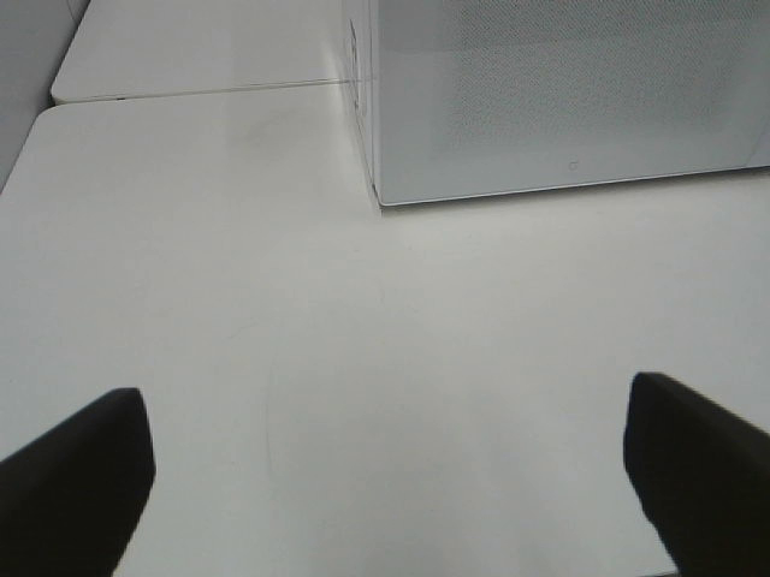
<question>For alignment with the microwave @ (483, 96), would you move the gripper left or right?
A) left
B) right</question>
<answer>B</answer>
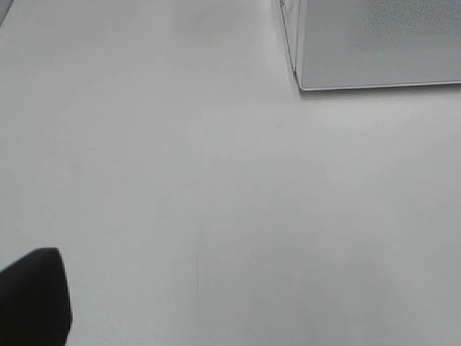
<question>For alignment with the microwave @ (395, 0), would you move the gripper left or right?
A) right
B) left</question>
<answer>A</answer>
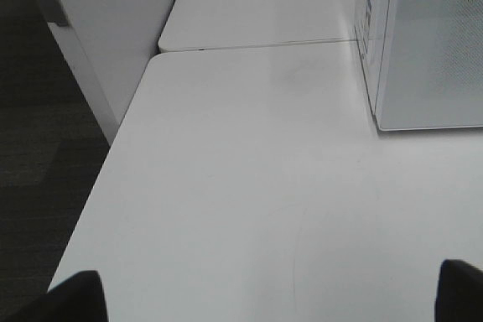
<question>For alignment with the microwave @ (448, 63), would you move the gripper left or right?
A) right
B) left</question>
<answer>A</answer>
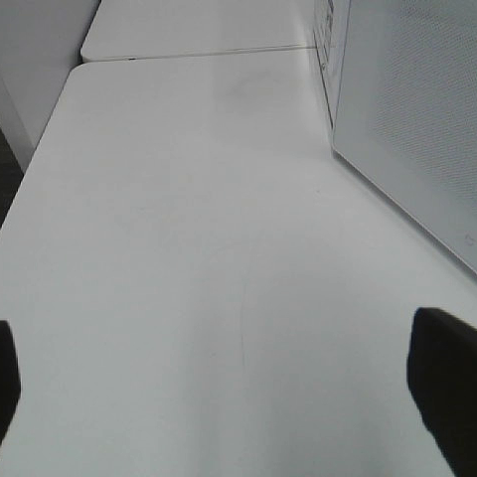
<question>For alignment with the microwave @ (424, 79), would you move the gripper left or right?
A) left
B) right</question>
<answer>B</answer>
